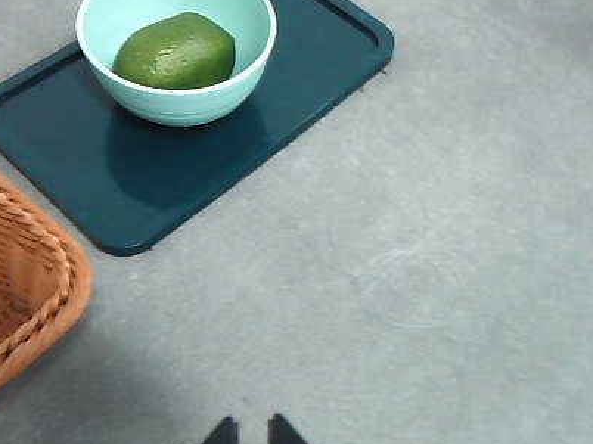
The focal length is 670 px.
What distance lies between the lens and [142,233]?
39.5 centimetres

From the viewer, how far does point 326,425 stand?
345 mm

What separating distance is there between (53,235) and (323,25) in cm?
28.5

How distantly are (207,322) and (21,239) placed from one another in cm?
10.9

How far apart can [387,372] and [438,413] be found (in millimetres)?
34

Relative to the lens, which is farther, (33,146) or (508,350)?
(33,146)

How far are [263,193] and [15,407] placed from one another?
19.3 centimetres

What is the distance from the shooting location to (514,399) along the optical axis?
1.191 feet

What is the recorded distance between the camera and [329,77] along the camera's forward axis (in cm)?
48.7

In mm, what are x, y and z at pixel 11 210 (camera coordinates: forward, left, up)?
(326, 141, 6)

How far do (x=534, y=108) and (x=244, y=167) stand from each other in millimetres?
211

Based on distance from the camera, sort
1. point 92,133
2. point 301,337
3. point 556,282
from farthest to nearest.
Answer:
point 92,133 → point 556,282 → point 301,337

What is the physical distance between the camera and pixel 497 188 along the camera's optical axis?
1.459 feet

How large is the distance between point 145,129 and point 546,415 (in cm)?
29.8

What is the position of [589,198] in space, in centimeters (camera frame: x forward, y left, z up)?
(44.6, -18.6, 1.4)

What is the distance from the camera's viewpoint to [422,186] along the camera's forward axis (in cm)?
44.1

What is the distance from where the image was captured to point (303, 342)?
370mm

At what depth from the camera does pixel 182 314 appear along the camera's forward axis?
0.37m

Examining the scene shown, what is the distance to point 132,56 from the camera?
41.9cm

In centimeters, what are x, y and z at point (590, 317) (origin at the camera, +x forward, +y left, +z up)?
(39.5, -16.9, -5.6)

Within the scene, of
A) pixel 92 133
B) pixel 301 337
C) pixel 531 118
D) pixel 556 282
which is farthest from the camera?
pixel 531 118

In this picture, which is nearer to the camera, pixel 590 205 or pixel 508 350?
pixel 508 350

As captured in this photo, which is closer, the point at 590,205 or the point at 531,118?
the point at 590,205
